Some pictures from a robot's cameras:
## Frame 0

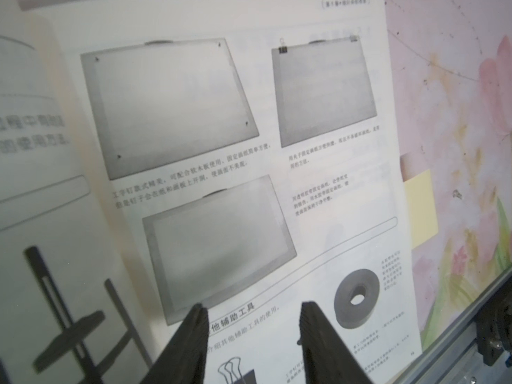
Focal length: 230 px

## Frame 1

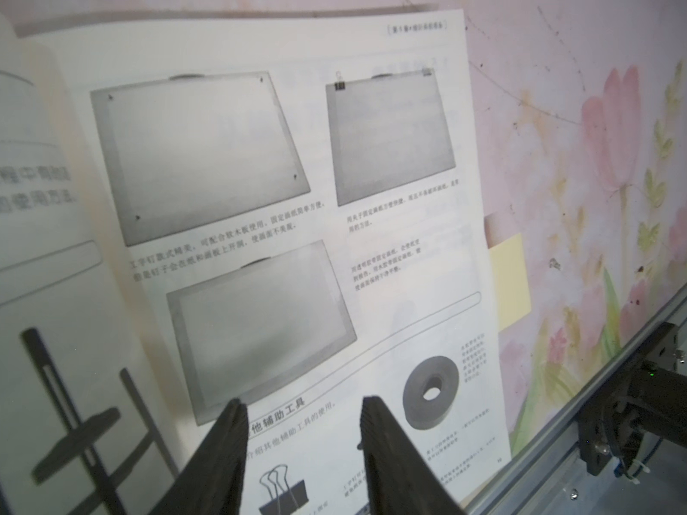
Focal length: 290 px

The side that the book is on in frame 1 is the left.
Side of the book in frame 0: left.
